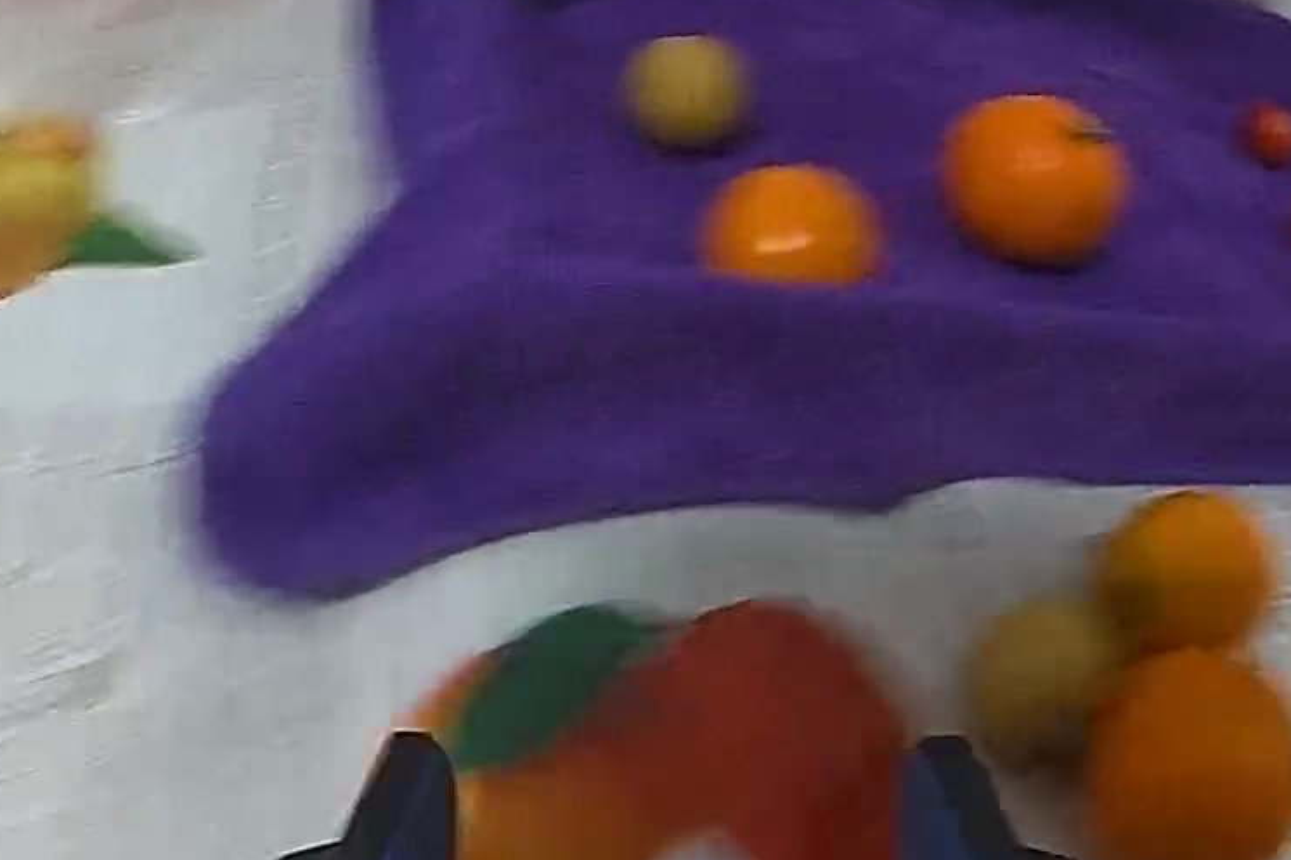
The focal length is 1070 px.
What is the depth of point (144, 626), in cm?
14.6
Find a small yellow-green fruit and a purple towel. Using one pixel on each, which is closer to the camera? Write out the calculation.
Small yellow-green fruit: at (690, 85), depth ~ 22.5 cm
Purple towel: at (525, 352), depth ~ 15.6 cm
Compare the depths: 15.6 < 22.5
Closer: purple towel
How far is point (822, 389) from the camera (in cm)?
17.2
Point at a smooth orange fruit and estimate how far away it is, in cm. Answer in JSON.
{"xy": [1037, 172], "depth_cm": 21.9}
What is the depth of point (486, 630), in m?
0.159
